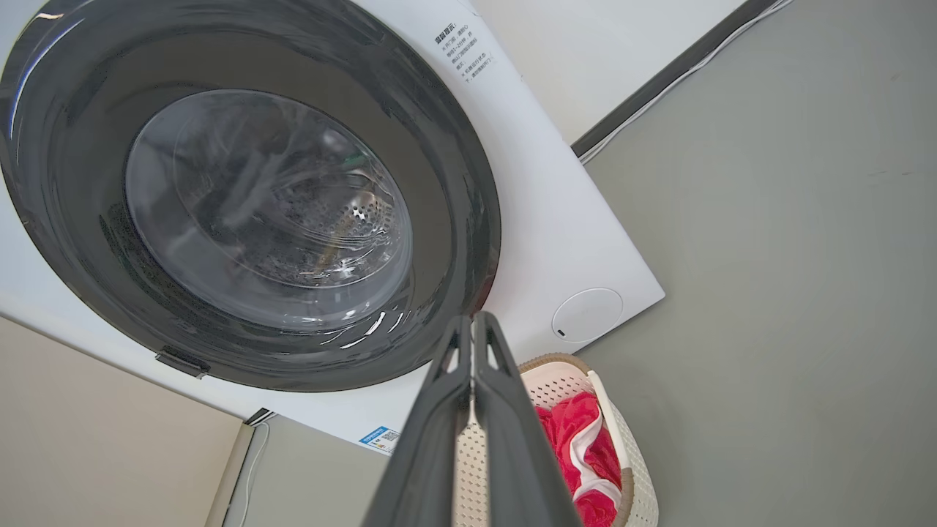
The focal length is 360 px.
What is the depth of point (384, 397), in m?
0.62
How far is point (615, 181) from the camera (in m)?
0.84
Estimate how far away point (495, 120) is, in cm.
36.9
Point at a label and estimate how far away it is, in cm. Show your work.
Location: (470, 55)
Edges: (449, 61), (478, 38)
Span in the image = √((478 - 449)² + (61 - 38)²) = 37 px
Physical span ≈ 3.3 cm
Distance = focal length × physical span / span in the image = 360 × 3.3 / 37 = 32.1 cm
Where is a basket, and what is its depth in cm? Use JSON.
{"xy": [558, 375], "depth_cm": 49.4}
